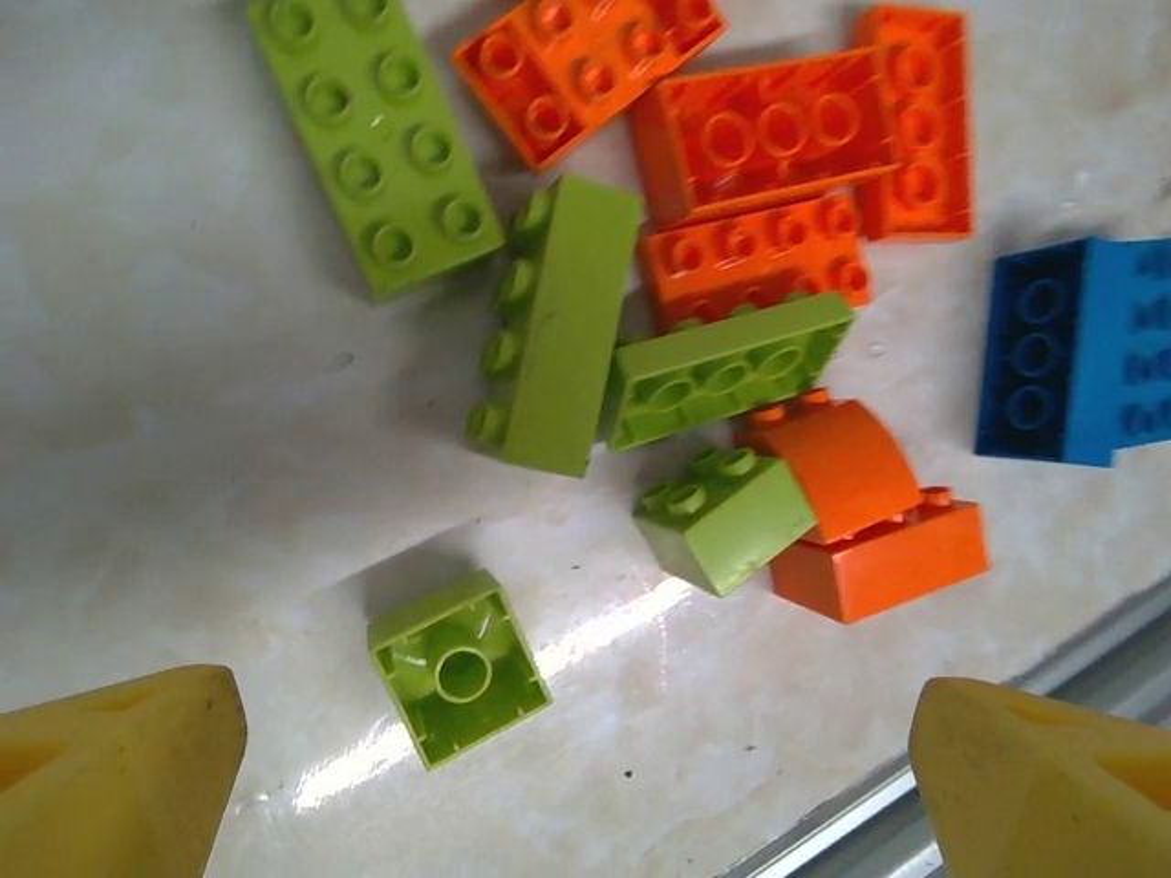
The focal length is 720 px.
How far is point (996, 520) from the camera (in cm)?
23.3
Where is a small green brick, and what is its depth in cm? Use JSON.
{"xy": [458, 668], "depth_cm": 16.6}
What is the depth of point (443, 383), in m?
0.18
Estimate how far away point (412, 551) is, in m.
0.18
